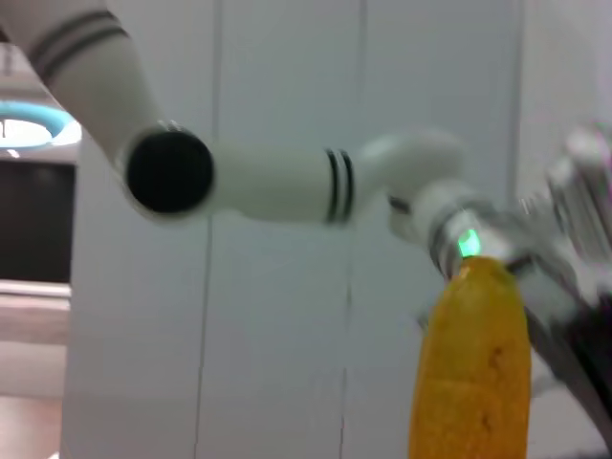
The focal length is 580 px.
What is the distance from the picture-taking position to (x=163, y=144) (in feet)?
1.197

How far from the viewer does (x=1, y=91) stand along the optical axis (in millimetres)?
3818

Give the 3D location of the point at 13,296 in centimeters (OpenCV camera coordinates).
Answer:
(-209.4, 46.1, 409.9)

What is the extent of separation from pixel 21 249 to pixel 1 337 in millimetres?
763

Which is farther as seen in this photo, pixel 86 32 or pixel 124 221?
pixel 124 221

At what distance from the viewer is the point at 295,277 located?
138.7 centimetres

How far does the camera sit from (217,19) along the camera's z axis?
4.665 feet

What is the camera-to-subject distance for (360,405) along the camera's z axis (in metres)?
1.373

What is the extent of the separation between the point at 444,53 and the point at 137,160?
3.806 ft

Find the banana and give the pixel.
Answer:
(473, 367)

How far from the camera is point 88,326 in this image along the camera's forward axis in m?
1.435

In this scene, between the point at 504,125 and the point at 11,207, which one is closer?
the point at 504,125

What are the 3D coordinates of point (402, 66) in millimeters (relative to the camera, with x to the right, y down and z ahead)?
(213, -393, 1385)

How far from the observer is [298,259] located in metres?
1.387

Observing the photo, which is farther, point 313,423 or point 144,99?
point 313,423

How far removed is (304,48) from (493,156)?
51.8 cm

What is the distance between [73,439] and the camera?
144.0cm

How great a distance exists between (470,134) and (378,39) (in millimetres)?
316
